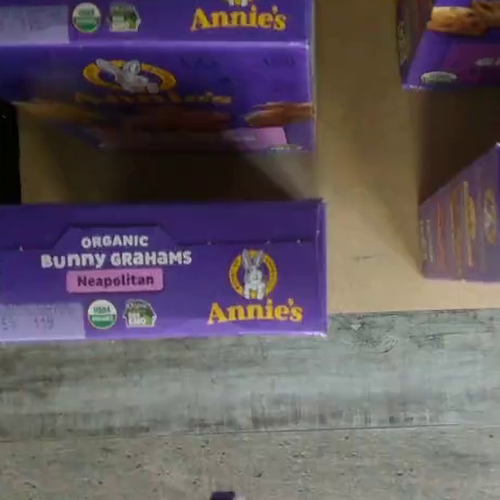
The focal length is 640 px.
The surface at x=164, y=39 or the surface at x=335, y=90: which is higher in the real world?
The surface at x=164, y=39
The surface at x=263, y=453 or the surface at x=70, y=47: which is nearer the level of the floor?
The surface at x=263, y=453
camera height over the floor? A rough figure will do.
48 cm
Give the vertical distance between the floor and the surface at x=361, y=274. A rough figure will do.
7 cm
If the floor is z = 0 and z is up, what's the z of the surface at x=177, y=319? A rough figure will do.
27 cm
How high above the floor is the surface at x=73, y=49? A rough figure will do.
27 cm
